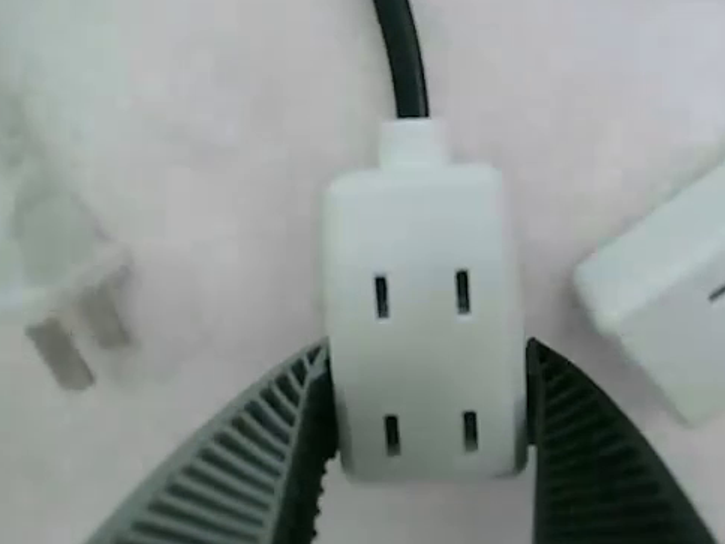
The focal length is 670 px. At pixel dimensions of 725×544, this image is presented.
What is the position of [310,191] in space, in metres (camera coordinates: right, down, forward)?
(-0.009, -0.014, 0.120)

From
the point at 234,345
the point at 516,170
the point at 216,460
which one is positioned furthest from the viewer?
the point at 234,345

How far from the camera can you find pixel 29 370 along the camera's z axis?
142mm

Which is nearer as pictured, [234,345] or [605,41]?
[605,41]

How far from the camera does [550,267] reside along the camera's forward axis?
0.12 meters

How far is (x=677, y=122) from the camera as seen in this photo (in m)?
0.11

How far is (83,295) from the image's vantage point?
13.2 cm

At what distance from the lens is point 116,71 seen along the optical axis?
114 millimetres

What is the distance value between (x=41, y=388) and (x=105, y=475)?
24 millimetres

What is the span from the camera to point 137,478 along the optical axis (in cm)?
15.3

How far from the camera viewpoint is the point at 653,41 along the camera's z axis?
0.10 meters

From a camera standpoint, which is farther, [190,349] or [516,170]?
[190,349]

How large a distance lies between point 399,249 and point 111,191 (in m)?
0.06

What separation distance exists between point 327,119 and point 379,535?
95 mm

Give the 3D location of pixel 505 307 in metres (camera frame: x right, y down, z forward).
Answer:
(0.022, 0.006, 0.102)

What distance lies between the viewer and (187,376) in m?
0.14

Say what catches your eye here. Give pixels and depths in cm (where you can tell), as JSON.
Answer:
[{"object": "loose white two-prong plug", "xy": [56, 279], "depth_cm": 12.9}, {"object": "white rectangular plastic outlet block", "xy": [421, 316], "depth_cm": 10.4}, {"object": "white cube-shaped adapter", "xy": [721, 294], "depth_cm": 10.1}, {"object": "thick black cord", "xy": [384, 0]}]

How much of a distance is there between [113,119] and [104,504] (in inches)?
3.47
